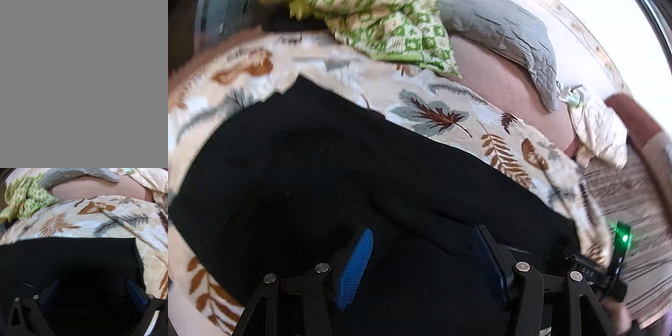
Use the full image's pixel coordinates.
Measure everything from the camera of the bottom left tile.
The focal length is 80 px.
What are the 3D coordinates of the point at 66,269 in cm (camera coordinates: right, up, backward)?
(-3.0, -2.8, -12.8)

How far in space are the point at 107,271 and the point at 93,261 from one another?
28mm

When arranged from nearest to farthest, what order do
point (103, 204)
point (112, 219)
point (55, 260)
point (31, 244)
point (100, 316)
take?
point (100, 316) < point (55, 260) < point (31, 244) < point (112, 219) < point (103, 204)

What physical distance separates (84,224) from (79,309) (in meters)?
0.19

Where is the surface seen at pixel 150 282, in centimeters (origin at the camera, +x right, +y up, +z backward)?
(10.4, -4.7, -8.7)

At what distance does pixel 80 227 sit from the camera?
0.20m

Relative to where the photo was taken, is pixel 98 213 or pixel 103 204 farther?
pixel 103 204

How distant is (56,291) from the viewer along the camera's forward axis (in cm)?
9.4

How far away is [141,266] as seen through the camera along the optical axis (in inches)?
4.18

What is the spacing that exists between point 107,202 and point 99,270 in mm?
307

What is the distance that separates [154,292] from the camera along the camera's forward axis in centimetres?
7.4

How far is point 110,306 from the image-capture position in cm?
8.5

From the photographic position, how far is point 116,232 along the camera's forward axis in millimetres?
168

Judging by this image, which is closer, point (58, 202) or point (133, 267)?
point (133, 267)

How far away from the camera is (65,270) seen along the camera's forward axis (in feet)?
0.42

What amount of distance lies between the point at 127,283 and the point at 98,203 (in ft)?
1.02

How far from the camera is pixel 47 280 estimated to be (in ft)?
0.40
